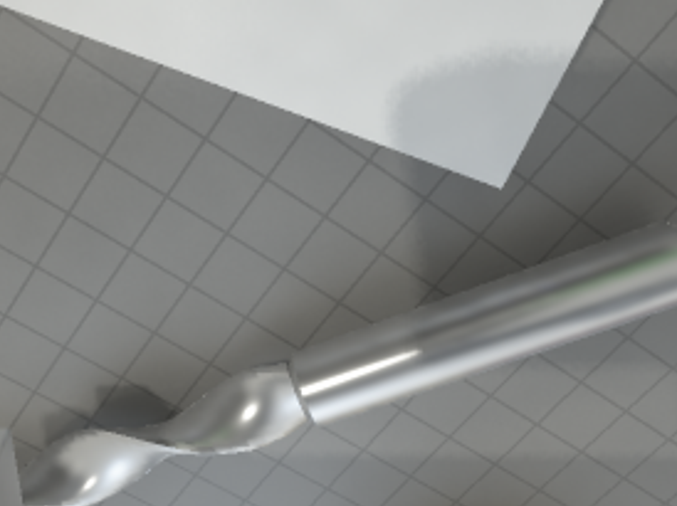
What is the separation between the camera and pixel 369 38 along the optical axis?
112 millimetres

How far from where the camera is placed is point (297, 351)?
13.3cm

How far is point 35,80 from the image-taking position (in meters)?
0.116

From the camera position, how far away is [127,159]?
12.2 centimetres

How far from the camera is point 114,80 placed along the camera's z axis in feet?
0.384

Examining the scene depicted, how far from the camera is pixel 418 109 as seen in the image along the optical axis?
0.382 ft

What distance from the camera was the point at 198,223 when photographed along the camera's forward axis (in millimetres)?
127

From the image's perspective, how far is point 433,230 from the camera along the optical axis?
5.15 inches
